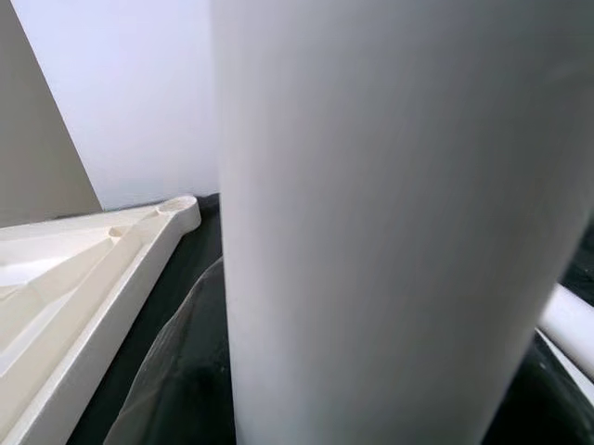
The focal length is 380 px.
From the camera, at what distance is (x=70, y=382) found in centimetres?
25.7

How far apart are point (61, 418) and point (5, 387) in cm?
4.8

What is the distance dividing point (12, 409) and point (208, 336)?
260 millimetres

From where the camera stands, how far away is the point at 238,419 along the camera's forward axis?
6.3 centimetres

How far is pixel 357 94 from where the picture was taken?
0.042 m

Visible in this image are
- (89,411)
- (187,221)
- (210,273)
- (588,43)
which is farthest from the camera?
(187,221)

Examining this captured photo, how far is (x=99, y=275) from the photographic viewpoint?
0.398 meters

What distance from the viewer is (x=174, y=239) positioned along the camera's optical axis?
0.477 meters

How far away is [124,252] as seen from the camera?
44.7 centimetres

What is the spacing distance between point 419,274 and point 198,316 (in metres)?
0.038

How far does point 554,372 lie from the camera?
61mm

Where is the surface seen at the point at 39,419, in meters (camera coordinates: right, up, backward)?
(-0.157, -0.124, -0.227)

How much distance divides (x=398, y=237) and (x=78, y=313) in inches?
14.39

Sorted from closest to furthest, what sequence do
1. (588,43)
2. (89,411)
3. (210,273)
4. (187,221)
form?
(588,43) < (210,273) < (89,411) < (187,221)

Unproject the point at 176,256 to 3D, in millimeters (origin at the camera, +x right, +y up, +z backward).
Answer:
(-151, -49, -467)

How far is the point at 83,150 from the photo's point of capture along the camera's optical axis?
1.929ft

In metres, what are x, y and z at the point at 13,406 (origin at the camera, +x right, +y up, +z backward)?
(-0.181, -0.121, -0.238)

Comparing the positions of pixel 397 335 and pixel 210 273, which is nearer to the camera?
pixel 397 335

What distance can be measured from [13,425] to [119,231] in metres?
0.300

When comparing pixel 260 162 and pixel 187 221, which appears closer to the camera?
pixel 260 162

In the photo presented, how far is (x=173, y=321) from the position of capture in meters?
0.067
